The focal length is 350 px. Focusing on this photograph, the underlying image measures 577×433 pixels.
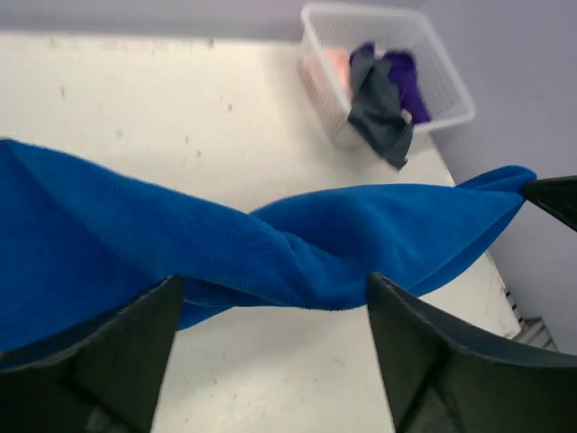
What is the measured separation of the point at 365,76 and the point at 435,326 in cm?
60.2

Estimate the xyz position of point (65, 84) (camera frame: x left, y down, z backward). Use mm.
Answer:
(305, -180, -463)

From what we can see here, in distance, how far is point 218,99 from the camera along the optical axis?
0.57 m

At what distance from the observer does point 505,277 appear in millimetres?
788

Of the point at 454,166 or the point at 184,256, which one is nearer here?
the point at 184,256

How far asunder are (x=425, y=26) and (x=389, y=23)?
92 millimetres

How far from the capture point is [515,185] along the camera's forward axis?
0.29 metres

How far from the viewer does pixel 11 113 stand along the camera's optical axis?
0.42m

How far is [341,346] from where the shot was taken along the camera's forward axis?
52.1cm

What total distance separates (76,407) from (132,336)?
0.03 metres

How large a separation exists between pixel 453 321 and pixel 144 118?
50.9 cm

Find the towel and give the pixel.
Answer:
(271, 244)

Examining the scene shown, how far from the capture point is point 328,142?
25.39 inches

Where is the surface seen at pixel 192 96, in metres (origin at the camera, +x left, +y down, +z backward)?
(0.159, -0.191, -0.545)

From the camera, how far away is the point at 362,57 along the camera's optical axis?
67.4 centimetres

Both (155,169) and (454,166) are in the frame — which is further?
(454,166)

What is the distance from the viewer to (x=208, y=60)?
22.94 inches

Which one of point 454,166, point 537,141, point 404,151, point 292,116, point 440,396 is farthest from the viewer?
point 454,166
